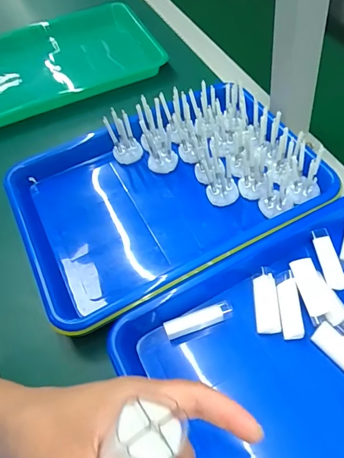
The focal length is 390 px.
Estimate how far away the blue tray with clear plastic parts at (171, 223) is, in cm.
45.3
